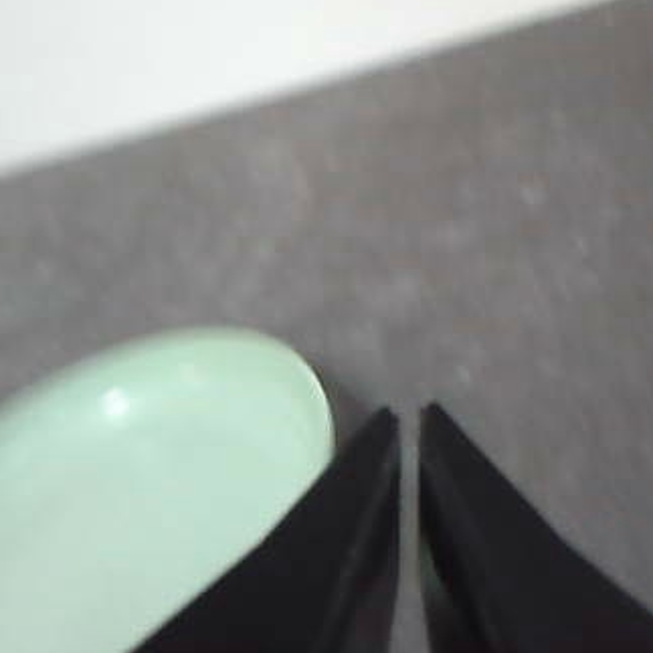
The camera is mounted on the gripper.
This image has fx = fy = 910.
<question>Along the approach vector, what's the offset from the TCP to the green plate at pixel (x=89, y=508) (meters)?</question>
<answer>around 0.200 m</answer>
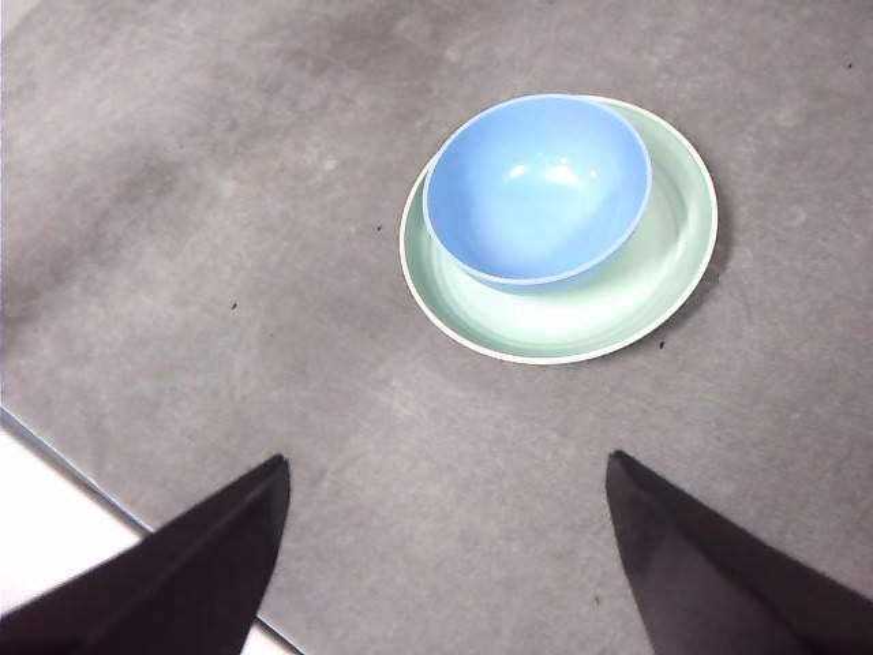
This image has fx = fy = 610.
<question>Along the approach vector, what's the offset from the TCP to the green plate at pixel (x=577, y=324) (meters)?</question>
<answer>around 0.257 m</answer>
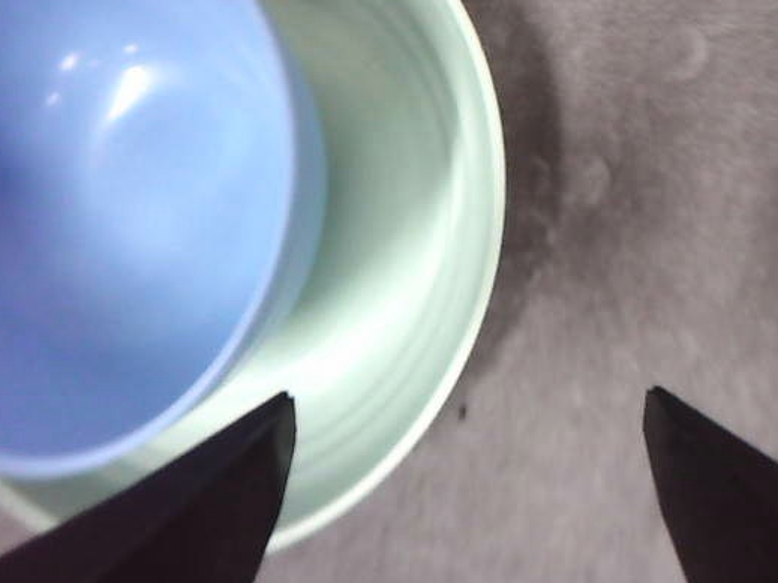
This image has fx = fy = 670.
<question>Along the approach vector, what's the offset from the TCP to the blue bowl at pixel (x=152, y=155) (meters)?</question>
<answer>around 0.112 m</answer>
